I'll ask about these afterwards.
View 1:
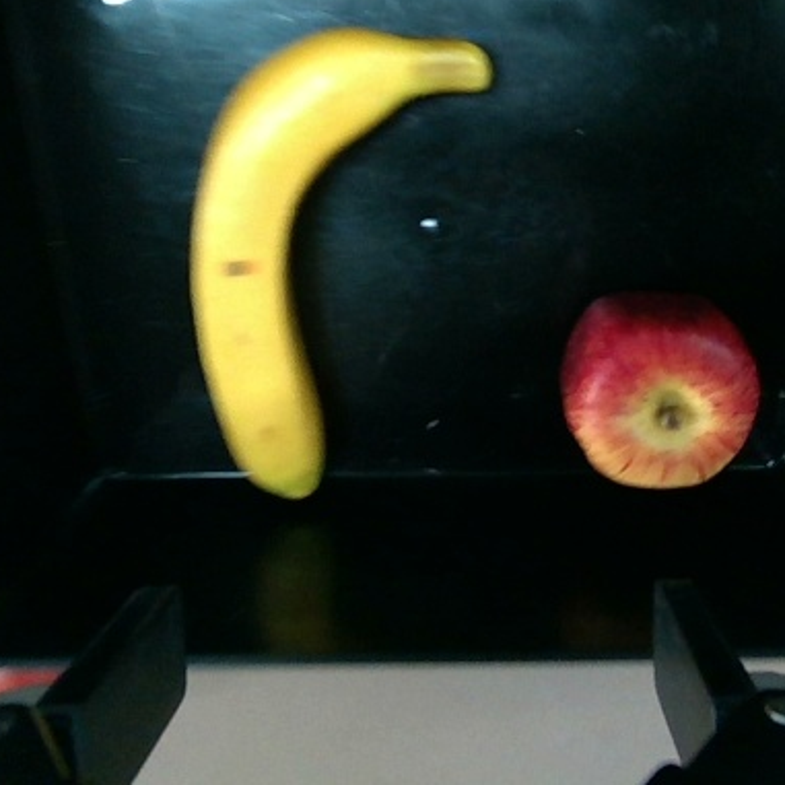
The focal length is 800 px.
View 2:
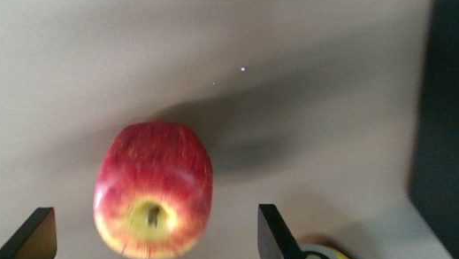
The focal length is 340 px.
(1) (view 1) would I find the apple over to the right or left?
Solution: right
